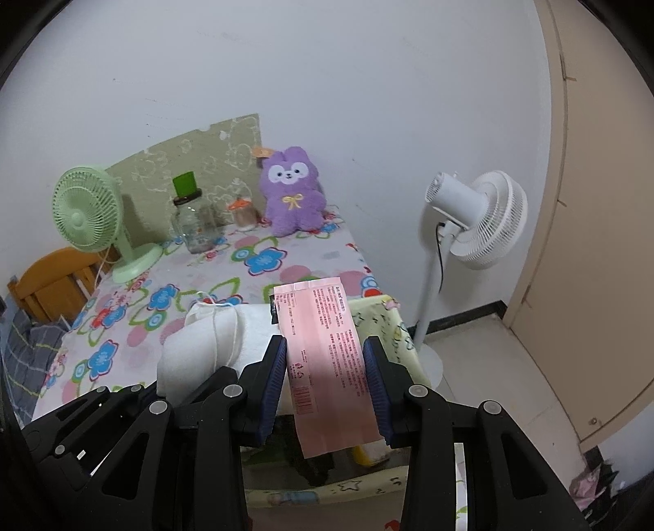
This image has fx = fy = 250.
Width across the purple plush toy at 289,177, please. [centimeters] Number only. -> 12
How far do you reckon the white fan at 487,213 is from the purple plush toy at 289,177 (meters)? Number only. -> 0.49
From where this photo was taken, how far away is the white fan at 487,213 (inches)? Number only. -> 21
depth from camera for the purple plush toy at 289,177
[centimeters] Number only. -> 52
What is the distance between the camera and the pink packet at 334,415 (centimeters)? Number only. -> 11
